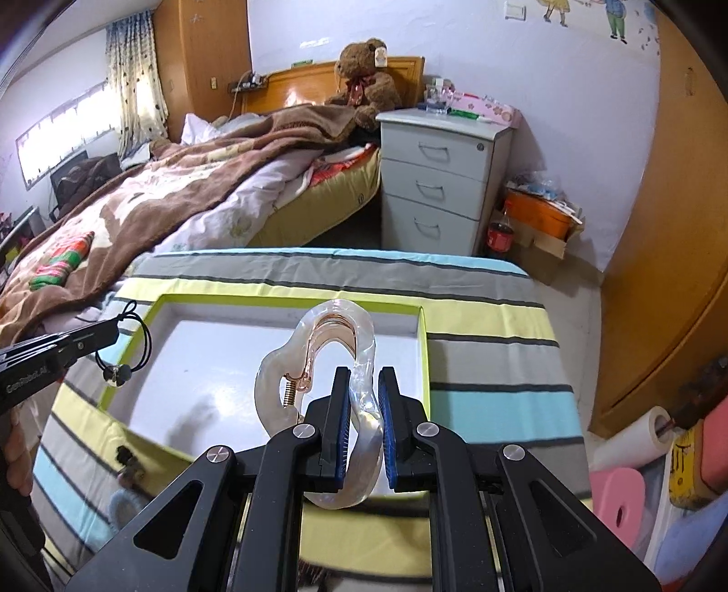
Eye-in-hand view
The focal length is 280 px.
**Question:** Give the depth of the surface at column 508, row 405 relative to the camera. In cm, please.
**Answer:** 19.6 centimetres

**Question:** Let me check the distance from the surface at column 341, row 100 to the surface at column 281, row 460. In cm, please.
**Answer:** 126.6 centimetres

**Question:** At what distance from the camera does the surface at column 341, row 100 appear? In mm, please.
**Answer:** 947 millimetres

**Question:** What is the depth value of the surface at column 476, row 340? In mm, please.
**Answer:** 242 millimetres

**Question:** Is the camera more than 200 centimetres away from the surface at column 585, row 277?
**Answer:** no

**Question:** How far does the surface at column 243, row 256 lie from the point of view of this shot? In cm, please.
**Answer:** 34.5 centimetres

